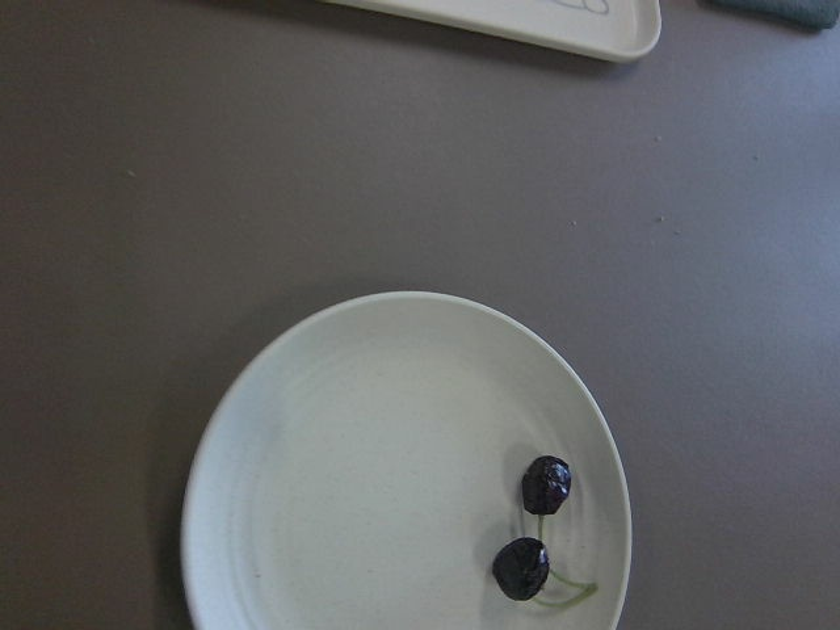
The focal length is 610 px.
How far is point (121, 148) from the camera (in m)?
0.250
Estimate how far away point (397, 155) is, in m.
0.293
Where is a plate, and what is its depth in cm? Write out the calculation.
Location: (355, 504)
Edge pixels: (194, 461), (618, 461)
Span in the image = 618 - 194 = 424 px
Real span ≈ 18.8 cm
Distance = focal length × real span / span in the image = 610 × 18.8 / 424 = 27.0 cm
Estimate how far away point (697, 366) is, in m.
0.333
